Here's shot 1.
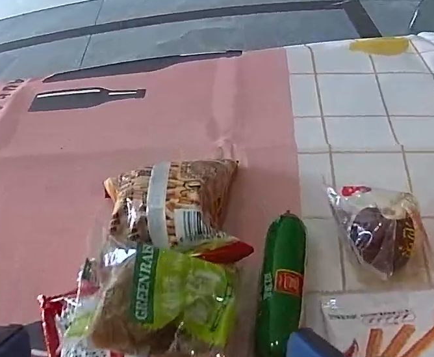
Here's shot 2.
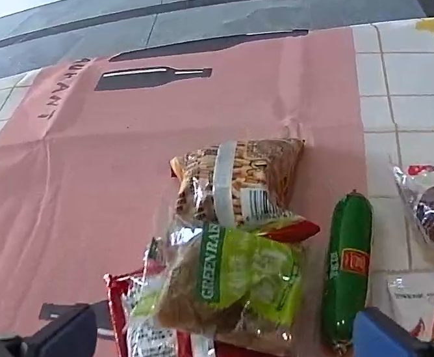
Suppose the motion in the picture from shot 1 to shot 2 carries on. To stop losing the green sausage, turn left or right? right
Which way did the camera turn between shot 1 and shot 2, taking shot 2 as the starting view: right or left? right
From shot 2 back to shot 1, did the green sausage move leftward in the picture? yes
